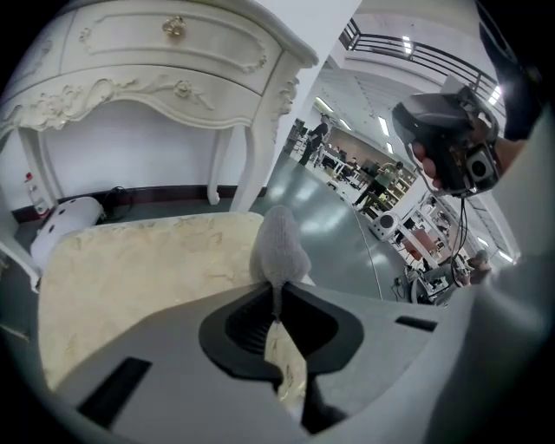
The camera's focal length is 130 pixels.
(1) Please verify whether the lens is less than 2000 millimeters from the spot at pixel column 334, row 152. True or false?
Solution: false
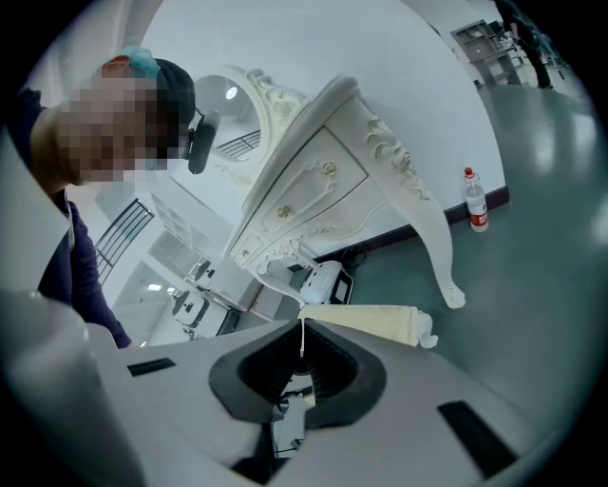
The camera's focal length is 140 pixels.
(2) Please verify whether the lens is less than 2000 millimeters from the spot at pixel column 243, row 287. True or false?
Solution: true
